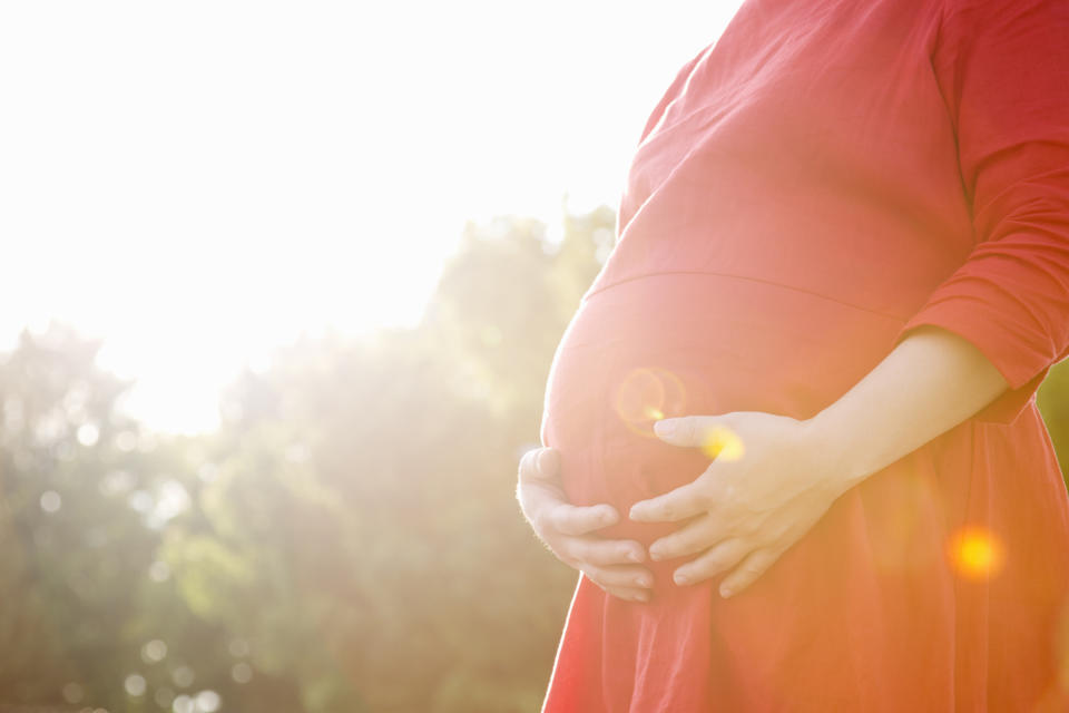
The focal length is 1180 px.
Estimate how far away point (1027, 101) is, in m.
0.98
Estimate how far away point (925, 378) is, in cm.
94.5
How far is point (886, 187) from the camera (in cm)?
104.0
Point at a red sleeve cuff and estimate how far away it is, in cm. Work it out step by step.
Position in the image: (993, 348)
Opposite edges: (934, 298), (1035, 394)
Apparent span = √((1035 − 934)² + (394 − 298)²) = 139 px
Real span ≈ 11.0 cm
Depth = focal length × real span / apparent span = 1180 × 11.0 / 139 = 93.4 cm
